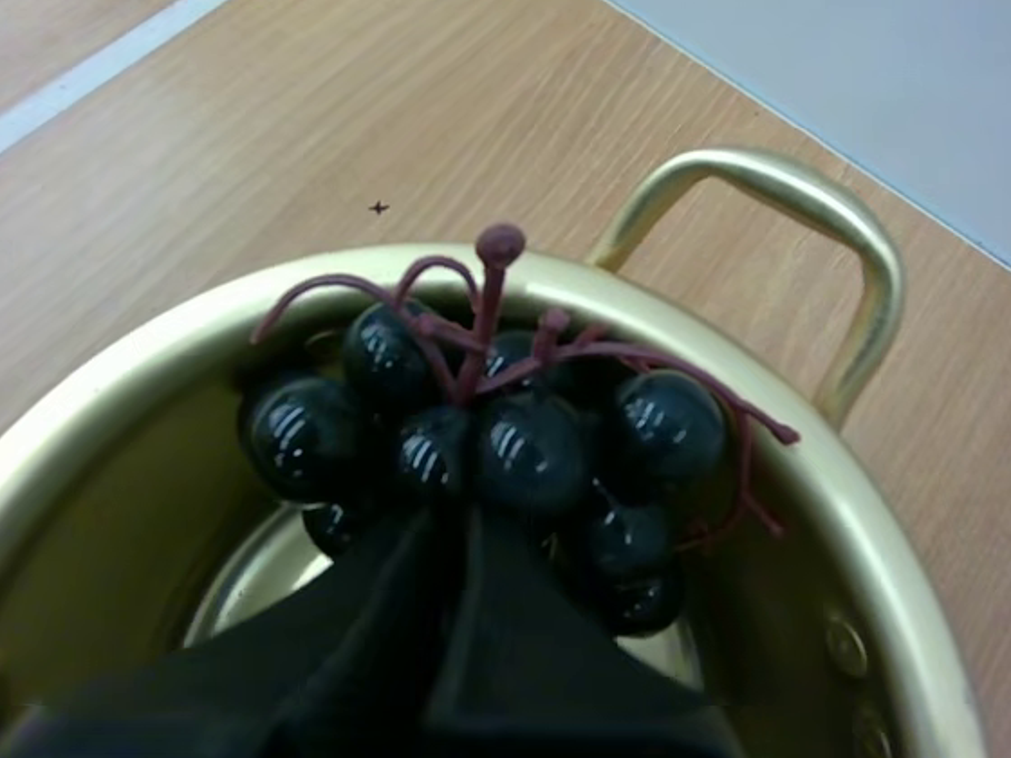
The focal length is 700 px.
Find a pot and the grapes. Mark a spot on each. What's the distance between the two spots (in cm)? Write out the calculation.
Pot: at (118, 383), depth ≈ 11.5 cm
Grapes: at (495, 446), depth ≈ 10.2 cm
Gap in the image plane ≈ 6.4 cm
Depth gap = 11.5 − 10.2 = 1.3 cm
Total distance = √(gap in the image plane² + depth gap²) = √(6.4² + 1.3²) = 6.5 cm
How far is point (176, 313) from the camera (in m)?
0.121
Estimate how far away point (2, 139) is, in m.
0.213
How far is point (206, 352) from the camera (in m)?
0.120
